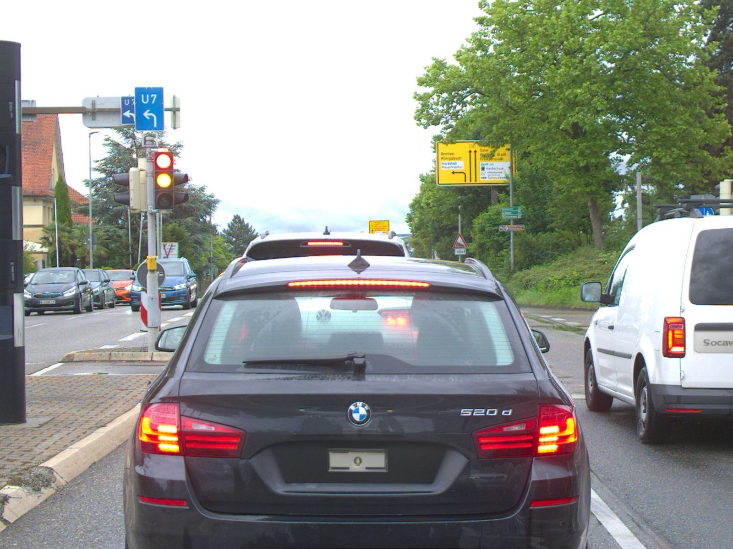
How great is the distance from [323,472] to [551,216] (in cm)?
5997

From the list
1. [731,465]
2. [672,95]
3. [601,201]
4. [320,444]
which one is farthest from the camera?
[601,201]

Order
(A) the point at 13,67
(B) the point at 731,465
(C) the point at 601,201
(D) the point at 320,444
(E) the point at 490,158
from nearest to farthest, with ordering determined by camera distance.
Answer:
(D) the point at 320,444 < (B) the point at 731,465 < (A) the point at 13,67 < (C) the point at 601,201 < (E) the point at 490,158

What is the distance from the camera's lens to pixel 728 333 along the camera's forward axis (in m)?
11.6

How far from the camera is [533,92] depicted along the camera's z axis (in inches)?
2322

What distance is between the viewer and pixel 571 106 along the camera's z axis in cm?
5542

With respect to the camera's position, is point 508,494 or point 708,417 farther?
point 708,417

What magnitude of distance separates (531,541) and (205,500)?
1143 mm

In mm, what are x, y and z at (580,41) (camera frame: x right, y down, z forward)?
(7105, -7681, 52006)

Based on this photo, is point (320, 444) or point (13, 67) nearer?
point (320, 444)

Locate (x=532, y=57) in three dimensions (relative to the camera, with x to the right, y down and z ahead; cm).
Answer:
(569, -737, 5363)

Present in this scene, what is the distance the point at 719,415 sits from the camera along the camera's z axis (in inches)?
446

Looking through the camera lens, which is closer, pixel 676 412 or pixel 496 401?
pixel 496 401

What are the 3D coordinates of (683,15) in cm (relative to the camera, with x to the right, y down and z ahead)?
(1044, -849, 5154)

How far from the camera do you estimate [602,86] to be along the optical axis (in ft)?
169

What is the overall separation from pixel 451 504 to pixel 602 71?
48.0m

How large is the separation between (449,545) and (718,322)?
6.68 meters

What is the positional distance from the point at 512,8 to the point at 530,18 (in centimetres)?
172

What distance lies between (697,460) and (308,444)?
6701 millimetres

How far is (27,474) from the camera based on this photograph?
9.81m

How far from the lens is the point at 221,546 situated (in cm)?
551

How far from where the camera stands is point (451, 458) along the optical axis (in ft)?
18.0

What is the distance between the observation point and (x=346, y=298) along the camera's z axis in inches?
232
